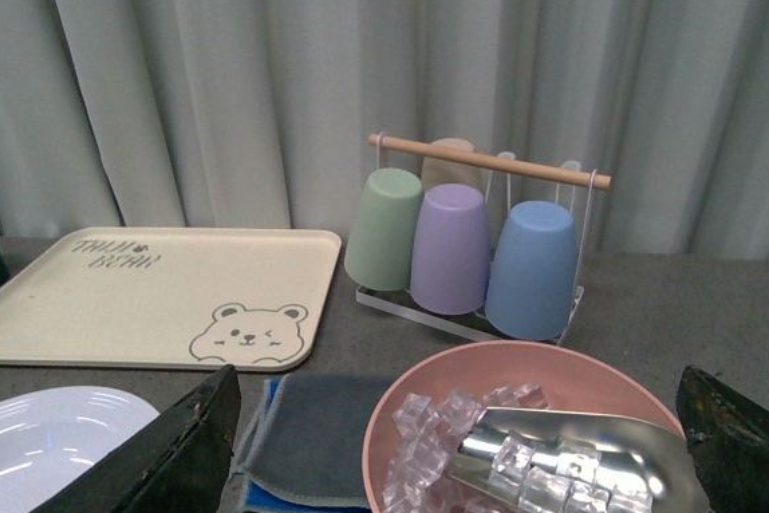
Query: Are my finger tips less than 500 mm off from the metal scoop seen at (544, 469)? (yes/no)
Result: Yes.
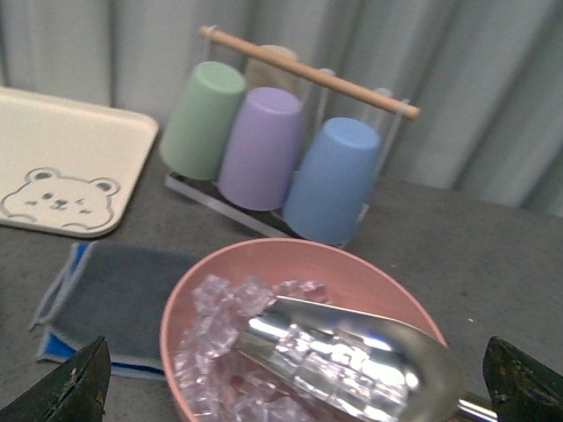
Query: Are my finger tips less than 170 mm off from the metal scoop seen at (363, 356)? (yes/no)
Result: No.
